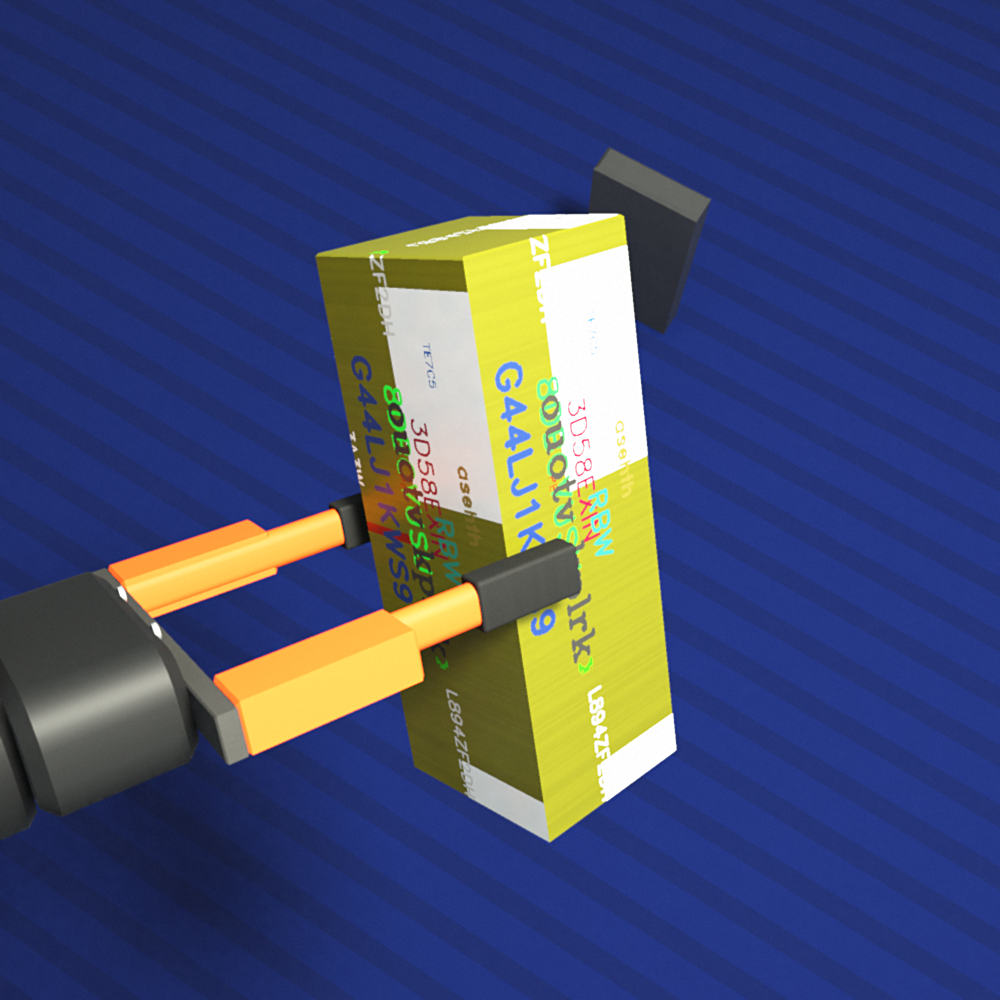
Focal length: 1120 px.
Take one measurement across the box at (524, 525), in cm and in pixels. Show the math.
True span ≈ 9.6 cm
Endpoints: (373, 555), (651, 501)
Span in the image = √((651 − 373)² + (555 − 501)²) = 283 px
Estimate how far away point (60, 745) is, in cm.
26.7
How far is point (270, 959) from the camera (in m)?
1.192
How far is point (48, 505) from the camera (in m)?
1.352
